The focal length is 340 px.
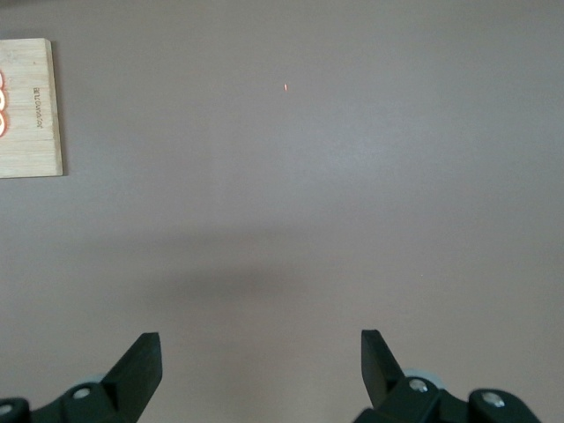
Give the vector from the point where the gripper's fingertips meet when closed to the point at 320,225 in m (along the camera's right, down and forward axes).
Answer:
(0.075, -0.038, 0.448)

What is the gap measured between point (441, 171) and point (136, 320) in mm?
623

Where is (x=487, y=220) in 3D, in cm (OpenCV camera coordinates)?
(36.0, 1.4, 59.9)

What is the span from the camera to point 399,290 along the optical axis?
2.024 ft

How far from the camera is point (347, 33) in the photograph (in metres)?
0.579

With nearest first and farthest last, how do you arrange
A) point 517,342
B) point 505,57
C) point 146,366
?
point 146,366, point 505,57, point 517,342

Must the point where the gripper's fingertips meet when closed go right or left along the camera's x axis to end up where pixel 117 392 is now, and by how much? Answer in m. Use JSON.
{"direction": "left", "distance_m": 0.046}

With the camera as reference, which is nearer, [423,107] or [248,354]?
[423,107]

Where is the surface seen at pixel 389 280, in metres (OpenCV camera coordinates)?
(0.191, 0.123, 0.616)

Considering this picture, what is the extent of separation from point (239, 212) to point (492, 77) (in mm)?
495

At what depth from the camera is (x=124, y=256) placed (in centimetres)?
63.1

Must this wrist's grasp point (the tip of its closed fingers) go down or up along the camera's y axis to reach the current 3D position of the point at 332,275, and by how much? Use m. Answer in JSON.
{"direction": "down", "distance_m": 0.054}

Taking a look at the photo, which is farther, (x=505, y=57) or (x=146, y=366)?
(x=505, y=57)

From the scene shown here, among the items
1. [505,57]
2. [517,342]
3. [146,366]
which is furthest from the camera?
[517,342]

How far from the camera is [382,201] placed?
0.604 metres

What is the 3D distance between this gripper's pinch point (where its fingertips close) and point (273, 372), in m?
0.534

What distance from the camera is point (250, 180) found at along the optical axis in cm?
60.9

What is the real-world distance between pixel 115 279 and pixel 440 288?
59.8 centimetres

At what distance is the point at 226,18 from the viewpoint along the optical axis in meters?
0.585

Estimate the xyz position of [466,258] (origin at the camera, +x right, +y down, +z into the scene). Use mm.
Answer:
(327, 82, 607)

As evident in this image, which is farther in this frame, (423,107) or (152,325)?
(152,325)

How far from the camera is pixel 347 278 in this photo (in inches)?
24.36

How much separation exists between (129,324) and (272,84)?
518 millimetres

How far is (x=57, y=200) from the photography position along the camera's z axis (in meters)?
0.626

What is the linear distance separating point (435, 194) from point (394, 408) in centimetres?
56.4

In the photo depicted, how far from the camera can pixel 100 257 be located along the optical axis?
633 mm

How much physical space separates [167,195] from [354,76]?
15.39 inches
